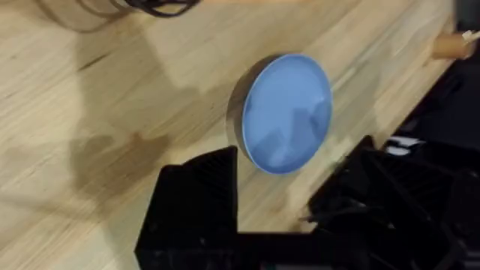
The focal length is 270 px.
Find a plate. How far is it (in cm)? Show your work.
Location: (289, 112)
Endpoints: (261, 169), (311, 57)
Size in the image = √((311 - 261)² + (169 - 57)²) = 123 px
Real size ≈ 17.9 cm
Distance from the camera = focal length × real size / size in the image = 270 × 17.9 / 123 = 39.3 cm
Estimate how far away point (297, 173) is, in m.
0.471
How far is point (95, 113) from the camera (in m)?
0.273
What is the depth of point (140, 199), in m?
0.318
